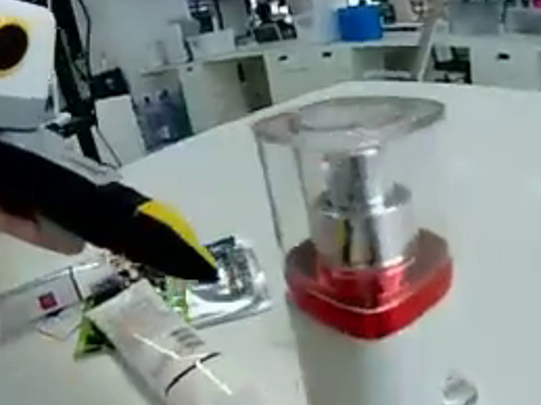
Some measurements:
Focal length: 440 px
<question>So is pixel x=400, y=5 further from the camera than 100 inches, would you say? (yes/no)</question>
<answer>yes</answer>
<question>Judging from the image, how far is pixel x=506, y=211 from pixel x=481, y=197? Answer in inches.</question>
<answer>roughly 1.6 inches</answer>
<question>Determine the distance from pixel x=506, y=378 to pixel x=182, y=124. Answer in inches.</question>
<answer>roughly 167.2 inches</answer>
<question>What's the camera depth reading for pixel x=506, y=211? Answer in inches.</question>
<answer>roughly 15.0 inches</answer>
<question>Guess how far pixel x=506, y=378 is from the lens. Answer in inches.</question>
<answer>roughly 8.1 inches</answer>
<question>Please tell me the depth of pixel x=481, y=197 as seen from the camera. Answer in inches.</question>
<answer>roughly 16.4 inches</answer>
